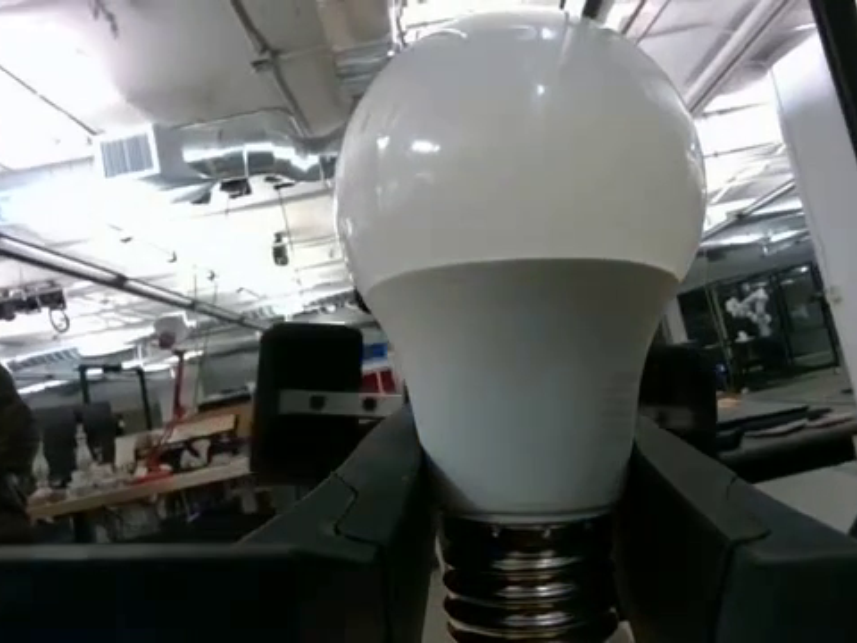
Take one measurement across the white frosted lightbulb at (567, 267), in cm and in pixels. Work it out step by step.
Real size ~ 5.0 cm
Opposite edges: (350, 267), (688, 267)
Size in the image = 688 - 350 = 338 px
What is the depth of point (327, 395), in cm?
23.5
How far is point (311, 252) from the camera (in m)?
4.909
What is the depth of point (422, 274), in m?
0.078
